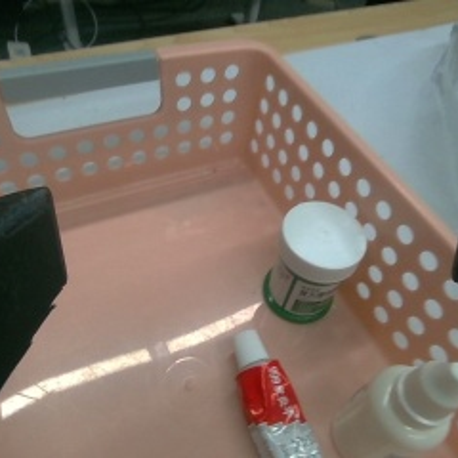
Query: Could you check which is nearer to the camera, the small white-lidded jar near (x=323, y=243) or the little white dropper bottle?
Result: The little white dropper bottle.
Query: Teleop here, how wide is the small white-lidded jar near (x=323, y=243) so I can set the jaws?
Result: 0.031m.
